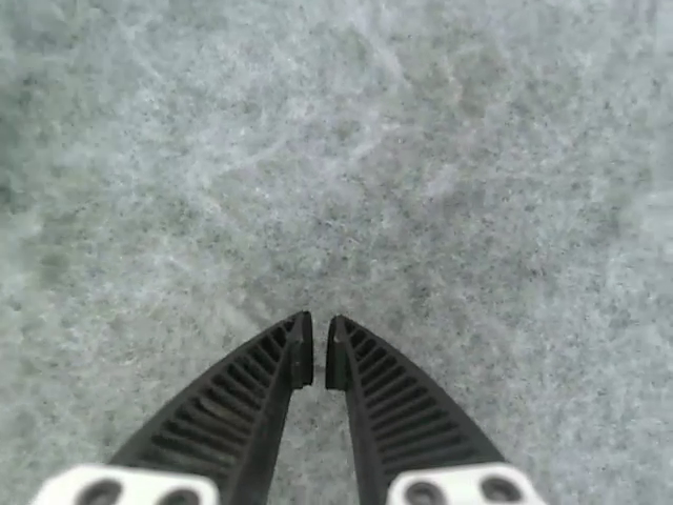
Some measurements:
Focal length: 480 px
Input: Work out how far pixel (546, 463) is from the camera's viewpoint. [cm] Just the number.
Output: 14
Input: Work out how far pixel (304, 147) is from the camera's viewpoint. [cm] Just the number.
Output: 15
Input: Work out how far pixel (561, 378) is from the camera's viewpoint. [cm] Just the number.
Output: 15
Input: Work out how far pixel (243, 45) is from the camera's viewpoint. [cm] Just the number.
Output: 15
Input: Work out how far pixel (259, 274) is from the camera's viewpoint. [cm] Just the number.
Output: 14
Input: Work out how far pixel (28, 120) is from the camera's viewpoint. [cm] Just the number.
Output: 14
